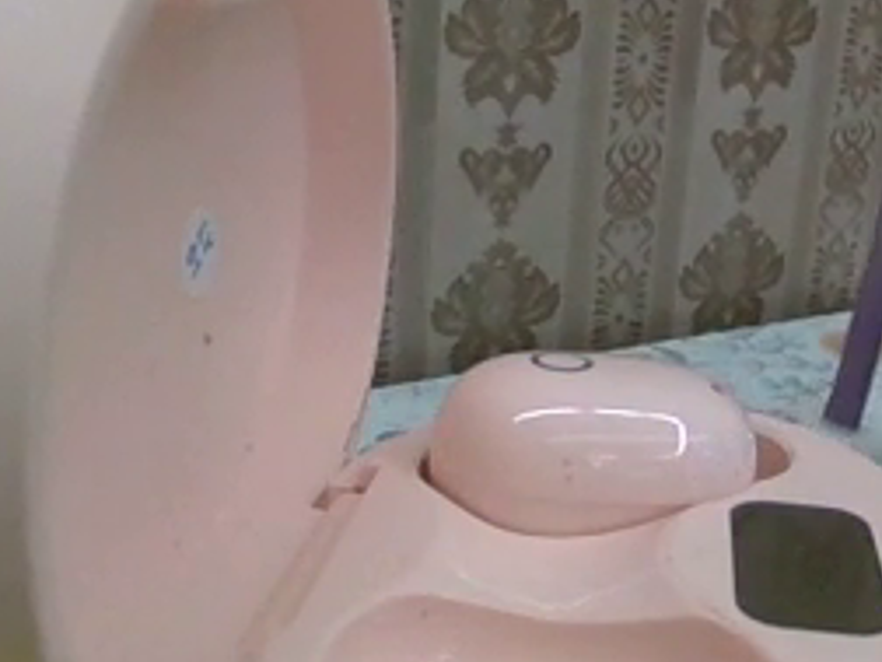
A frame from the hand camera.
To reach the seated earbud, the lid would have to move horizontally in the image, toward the right.
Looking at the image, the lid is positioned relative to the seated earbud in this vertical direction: up.
